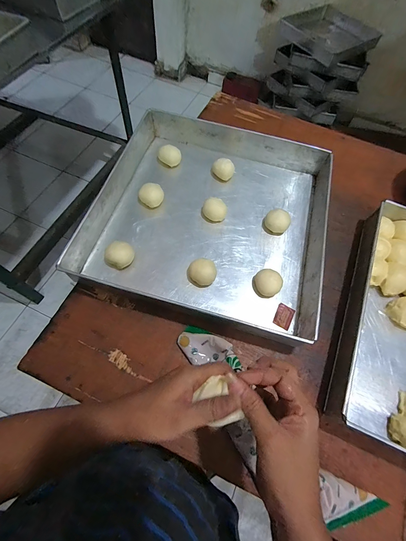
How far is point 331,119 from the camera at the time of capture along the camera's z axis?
73.36 inches

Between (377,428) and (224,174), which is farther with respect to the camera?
(224,174)

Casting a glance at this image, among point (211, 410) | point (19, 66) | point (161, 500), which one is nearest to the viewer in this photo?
point (211, 410)

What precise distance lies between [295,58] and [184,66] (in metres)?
1.186

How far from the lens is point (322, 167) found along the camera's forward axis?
1.865ft

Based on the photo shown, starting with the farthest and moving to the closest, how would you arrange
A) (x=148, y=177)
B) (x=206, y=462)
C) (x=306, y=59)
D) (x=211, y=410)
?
(x=306, y=59) → (x=148, y=177) → (x=206, y=462) → (x=211, y=410)

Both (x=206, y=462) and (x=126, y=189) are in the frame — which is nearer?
(x=206, y=462)

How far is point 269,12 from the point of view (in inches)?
75.47

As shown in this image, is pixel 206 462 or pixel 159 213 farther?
pixel 159 213

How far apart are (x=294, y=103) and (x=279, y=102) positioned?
162 millimetres

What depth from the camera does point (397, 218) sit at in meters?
0.508

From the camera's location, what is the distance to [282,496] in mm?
203

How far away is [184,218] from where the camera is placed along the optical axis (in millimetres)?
528

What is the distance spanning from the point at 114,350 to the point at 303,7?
2.620m

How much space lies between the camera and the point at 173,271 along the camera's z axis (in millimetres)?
475

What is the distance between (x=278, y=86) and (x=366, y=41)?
0.522m

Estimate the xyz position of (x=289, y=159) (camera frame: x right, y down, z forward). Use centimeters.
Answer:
(19.6, -25.2, 58.6)

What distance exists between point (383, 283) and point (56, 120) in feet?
8.237

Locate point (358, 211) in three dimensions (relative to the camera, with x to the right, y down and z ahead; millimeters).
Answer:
(345, -130, 571)

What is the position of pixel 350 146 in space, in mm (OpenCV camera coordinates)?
(375, -315, 657)

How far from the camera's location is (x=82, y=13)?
0.874m

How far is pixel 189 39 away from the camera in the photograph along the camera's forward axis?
7.125 ft

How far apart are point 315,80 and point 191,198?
159.2 centimetres
